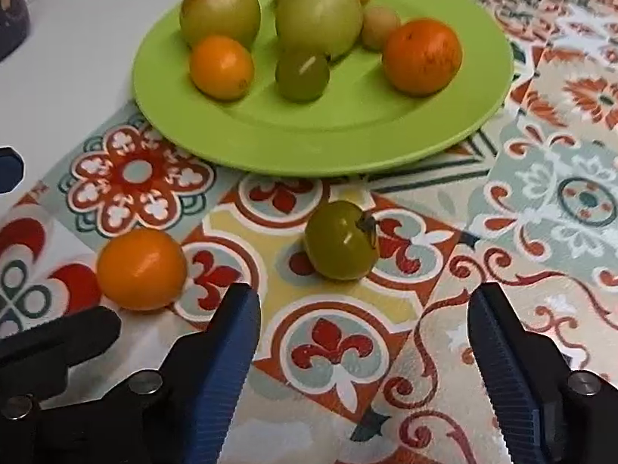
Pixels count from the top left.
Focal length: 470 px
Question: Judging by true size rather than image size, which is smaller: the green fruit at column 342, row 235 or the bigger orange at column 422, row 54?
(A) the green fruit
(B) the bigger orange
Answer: A

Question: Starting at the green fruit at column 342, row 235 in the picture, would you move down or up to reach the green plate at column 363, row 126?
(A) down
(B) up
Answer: B

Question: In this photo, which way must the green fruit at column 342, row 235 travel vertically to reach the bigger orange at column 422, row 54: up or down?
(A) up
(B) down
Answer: A

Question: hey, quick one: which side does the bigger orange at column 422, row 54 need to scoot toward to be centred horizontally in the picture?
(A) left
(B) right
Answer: A

